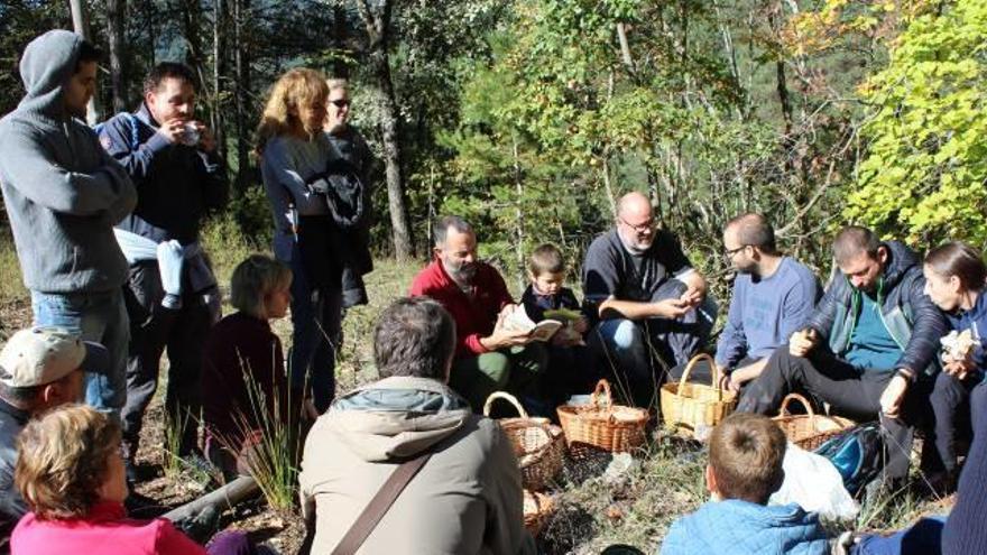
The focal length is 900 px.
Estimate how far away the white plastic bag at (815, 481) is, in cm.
326.0
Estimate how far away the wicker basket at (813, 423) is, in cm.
388.9
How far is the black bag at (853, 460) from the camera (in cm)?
352.9
